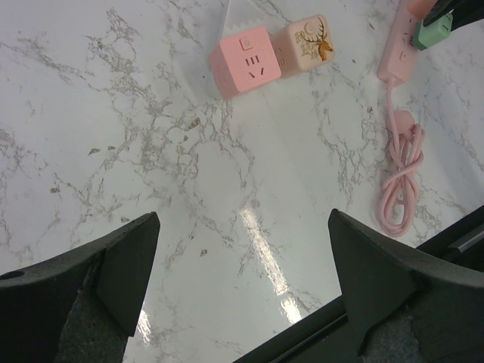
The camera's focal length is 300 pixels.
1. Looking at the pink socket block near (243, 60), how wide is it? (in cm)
7.5 cm.
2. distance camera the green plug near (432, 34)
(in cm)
43.3 cm.
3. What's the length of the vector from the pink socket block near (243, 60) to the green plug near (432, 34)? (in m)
0.313 m.
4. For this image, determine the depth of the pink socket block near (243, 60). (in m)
0.323 m.
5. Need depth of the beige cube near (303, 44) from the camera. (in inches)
13.7 in.
